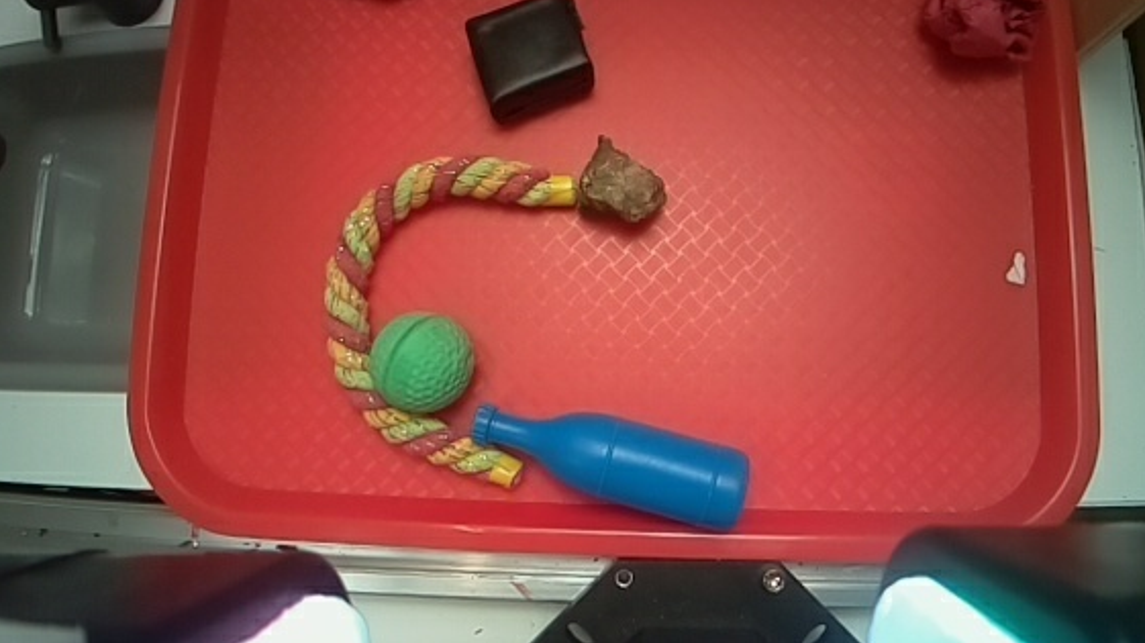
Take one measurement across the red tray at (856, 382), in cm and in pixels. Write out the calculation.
Physical size ≈ 41.4 cm
Edges: (150, 207), (1089, 225)
Apparent size = sqrt((1089 - 150)^2 + (225 - 207)^2) = 939 px
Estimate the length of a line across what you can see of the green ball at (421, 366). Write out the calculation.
Physical size ≈ 4.0 cm
Edges: (421, 315), (421, 413)
Apparent size = 413 - 315 = 98 px
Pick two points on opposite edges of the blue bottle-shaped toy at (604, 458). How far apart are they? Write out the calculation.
Physical size ≈ 11.3 cm
Edges: (473, 423), (745, 496)
Apparent size = sqrt((745 - 473)^2 + (496 - 423)^2) = 282 px
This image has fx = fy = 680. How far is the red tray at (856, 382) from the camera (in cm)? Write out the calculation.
Distance from the camera = focal length * physical size / apparent size = 680 * 41.4 / 939 = 30.0 cm
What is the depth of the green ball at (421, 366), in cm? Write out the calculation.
Distance from the camera = focal length * physical size / apparent size = 680 * 4.0 / 98 = 27.8 cm
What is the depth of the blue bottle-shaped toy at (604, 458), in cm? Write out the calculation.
Distance from the camera = focal length * physical size / apparent size = 680 * 11.3 / 282 = 27.2 cm
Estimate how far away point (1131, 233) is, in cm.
30.0
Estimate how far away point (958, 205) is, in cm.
29.5
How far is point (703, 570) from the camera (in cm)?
27.0
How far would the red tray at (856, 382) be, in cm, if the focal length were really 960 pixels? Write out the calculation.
Distance from the camera = focal length * physical size / apparent size = 960 * 41.4 / 939 = 42.3 cm
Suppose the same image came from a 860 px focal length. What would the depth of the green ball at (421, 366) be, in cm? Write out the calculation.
Distance from the camera = focal length * physical size / apparent size = 860 * 4.0 / 98 = 35.1 cm
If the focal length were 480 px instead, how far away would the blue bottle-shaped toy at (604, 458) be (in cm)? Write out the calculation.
Distance from the camera = focal length * physical size / apparent size = 480 * 11.3 / 282 = 19.2 cm
